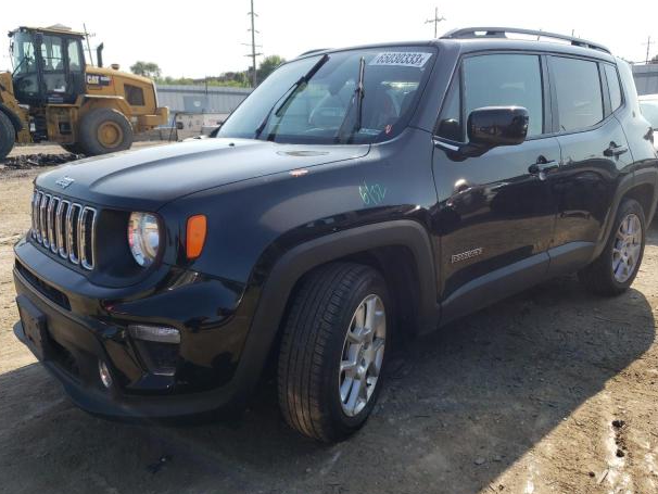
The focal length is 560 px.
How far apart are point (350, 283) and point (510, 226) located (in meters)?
1.28

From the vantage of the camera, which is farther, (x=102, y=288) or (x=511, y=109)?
(x=511, y=109)

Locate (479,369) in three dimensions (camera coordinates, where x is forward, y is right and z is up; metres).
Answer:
(3.31, 0.89, -0.72)

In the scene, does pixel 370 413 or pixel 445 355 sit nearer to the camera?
pixel 370 413

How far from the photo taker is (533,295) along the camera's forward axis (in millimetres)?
4608

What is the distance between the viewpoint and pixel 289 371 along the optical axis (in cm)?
229

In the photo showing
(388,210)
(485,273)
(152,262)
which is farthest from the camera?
(485,273)

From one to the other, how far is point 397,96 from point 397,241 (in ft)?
2.86

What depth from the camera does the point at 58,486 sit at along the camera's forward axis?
2328mm

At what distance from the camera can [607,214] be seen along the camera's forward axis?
4.01 meters

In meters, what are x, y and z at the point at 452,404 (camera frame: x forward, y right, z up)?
(2.93, 0.64, -0.82)

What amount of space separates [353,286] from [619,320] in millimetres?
2671

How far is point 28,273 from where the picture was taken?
262 centimetres

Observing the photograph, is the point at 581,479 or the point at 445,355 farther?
the point at 445,355

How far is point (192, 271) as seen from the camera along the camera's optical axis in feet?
6.65

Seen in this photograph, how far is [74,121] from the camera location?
1422cm

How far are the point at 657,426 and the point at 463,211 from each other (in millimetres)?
1421

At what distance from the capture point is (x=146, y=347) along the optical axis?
2.07 m

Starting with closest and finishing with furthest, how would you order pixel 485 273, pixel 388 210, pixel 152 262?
pixel 152 262
pixel 388 210
pixel 485 273

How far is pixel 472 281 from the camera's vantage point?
121 inches

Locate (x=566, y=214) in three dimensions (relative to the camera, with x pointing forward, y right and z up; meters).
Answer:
(3.61, 1.53, 0.21)

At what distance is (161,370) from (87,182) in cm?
89

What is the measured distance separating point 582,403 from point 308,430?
1.53 metres
